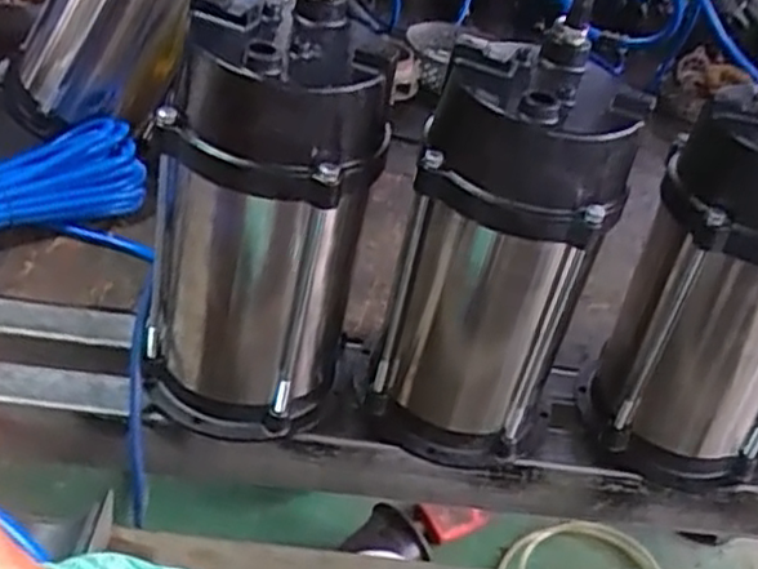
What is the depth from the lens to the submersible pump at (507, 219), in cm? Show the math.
Edge pixels: (562, 23), (447, 464)
Physical size across the view ~ 28.8 cm
Apparent size = sqrt((562 - 447)**2 + (464 - 23)**2) = 456 px
Focal length ~ 870 px
Depth = focal length * physical size / apparent size = 870 * 28.8 / 456 = 54.9 cm
